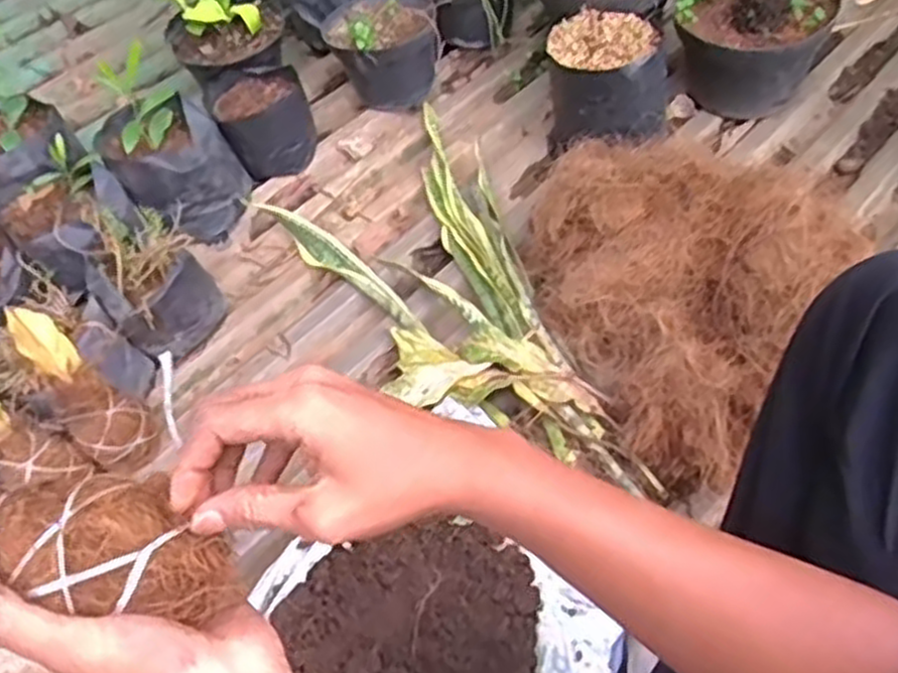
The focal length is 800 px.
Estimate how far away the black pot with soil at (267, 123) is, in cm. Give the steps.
Edge pixels: (245, 69), (287, 176)
Physical size ≈ 16.4 cm
Apparent size = √((287 - 245)² + (176 - 69)²) = 115 px
Distance from the camera = focal length · physical size / apparent size = 800 · 16.4 / 115 = 114.1 cm
